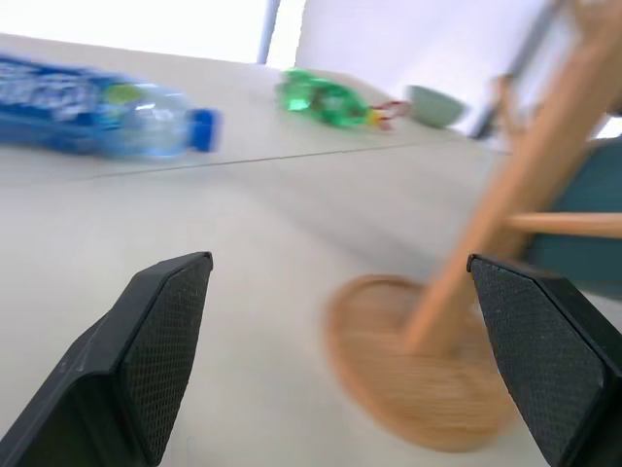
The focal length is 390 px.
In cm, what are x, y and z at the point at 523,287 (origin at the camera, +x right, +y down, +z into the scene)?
(4.5, 1.1, 8.0)

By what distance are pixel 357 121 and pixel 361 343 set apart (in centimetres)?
43.2

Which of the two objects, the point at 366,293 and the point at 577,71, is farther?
the point at 366,293

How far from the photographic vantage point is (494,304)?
0.299 feet

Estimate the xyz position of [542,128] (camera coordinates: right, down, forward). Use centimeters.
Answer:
(9.8, -4.4, 16.1)

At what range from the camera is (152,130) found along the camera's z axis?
0.313m

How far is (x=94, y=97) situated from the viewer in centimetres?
28.6

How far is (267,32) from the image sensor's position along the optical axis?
109.7 cm

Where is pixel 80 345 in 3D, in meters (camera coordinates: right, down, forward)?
(-0.037, 0.018, 0.061)

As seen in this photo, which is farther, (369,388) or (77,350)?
(369,388)

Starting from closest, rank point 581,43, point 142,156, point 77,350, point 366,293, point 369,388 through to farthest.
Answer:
point 77,350 → point 581,43 → point 369,388 → point 366,293 → point 142,156

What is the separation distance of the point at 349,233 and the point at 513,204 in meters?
0.175

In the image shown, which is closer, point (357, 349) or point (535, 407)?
point (535, 407)

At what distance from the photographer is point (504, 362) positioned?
3.36 inches

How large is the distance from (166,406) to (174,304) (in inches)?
0.75

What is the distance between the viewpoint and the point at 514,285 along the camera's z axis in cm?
8.3

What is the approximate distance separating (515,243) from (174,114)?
0.272 m

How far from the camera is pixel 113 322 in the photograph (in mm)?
64

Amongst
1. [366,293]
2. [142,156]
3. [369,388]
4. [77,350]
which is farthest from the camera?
[142,156]

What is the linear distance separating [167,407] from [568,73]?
0.181 m

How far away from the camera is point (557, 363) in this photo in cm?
6.8

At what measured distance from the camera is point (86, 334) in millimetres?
64

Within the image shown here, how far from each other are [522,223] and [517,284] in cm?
10.3
